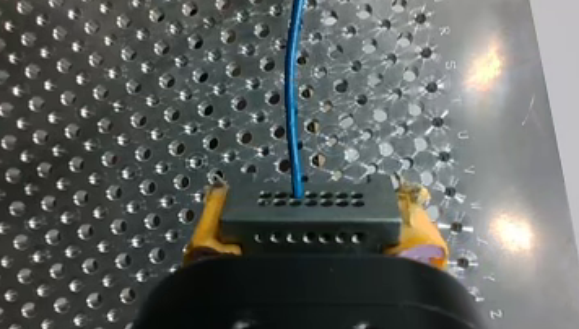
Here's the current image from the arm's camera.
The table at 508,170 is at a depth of 268 mm.
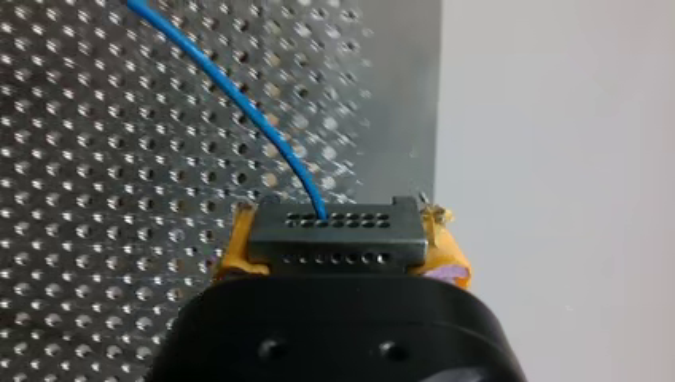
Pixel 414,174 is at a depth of 327 mm.
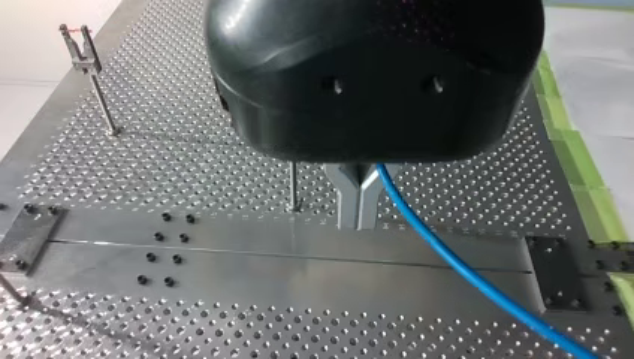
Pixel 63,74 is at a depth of 1826 mm.
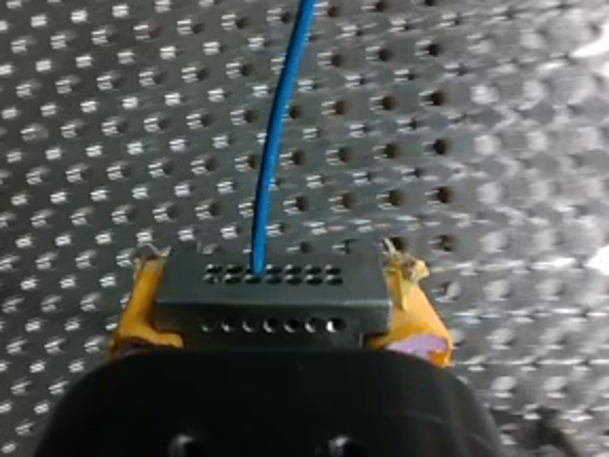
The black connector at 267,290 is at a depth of 117 mm.
